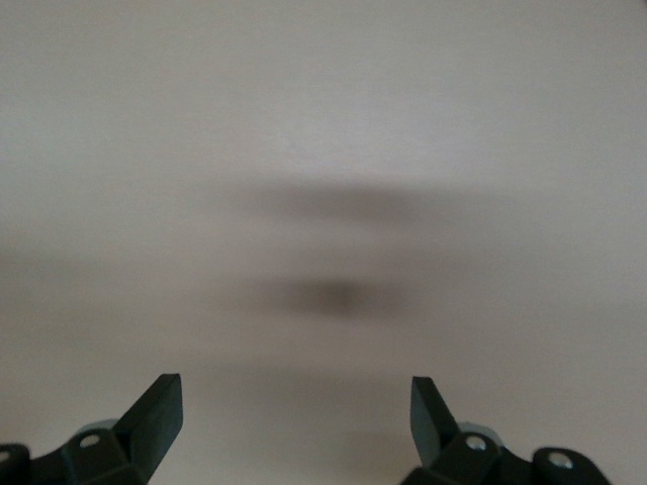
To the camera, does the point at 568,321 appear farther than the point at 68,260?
No

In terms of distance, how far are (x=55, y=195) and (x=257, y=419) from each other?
0.296 meters

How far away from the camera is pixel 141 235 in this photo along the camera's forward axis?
0.370m

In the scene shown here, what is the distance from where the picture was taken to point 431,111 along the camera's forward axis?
324 mm

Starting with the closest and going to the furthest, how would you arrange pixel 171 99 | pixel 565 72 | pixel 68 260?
pixel 565 72 < pixel 171 99 < pixel 68 260

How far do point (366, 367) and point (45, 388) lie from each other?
34.3 cm

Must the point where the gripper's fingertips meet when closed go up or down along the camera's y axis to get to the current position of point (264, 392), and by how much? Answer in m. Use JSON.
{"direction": "down", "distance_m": 0.089}

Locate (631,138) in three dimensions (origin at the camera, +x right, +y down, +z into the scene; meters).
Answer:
(0.247, -0.085, 0.314)

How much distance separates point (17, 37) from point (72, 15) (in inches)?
2.19

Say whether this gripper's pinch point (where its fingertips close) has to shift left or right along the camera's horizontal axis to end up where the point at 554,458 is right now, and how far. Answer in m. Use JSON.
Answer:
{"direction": "right", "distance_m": 0.068}

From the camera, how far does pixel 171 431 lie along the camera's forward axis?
0.462 ft

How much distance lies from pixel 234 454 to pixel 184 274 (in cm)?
20.0

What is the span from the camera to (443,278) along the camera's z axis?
35.1cm

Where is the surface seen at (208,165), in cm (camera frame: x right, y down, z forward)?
(-10.5, -7.1, 35.0)

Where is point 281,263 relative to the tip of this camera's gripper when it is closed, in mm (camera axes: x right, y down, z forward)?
(-30, -42, 198)

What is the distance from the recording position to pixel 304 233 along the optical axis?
1.164ft

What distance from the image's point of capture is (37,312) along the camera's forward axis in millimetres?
397

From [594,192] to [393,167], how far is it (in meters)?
0.169

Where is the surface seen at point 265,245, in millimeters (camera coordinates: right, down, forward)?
(-56, 1, 360)

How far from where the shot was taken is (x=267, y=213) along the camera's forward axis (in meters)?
0.354

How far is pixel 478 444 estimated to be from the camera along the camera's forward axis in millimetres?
103

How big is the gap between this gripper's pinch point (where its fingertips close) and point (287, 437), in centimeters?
27.5

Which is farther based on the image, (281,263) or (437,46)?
(281,263)

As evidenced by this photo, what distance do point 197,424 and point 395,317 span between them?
23.7 centimetres

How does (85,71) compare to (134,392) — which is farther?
(134,392)

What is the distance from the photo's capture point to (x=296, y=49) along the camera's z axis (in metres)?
0.324

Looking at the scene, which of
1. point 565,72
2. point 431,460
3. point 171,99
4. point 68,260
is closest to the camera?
point 431,460
